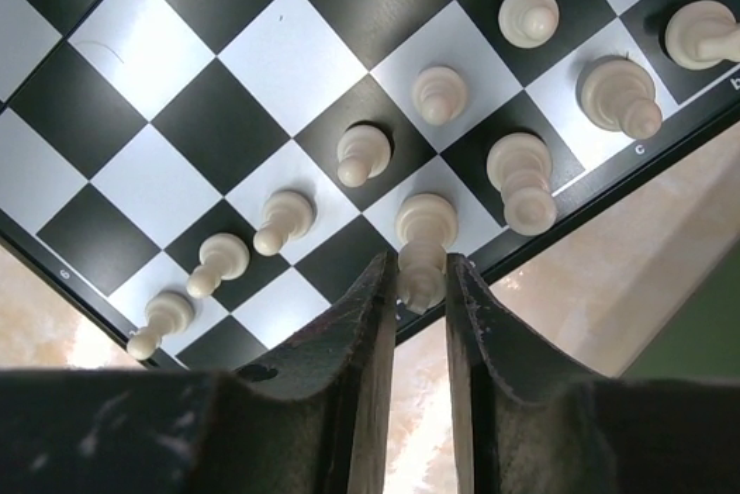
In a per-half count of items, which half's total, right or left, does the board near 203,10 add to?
left
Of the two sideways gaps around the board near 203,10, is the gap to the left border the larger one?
no
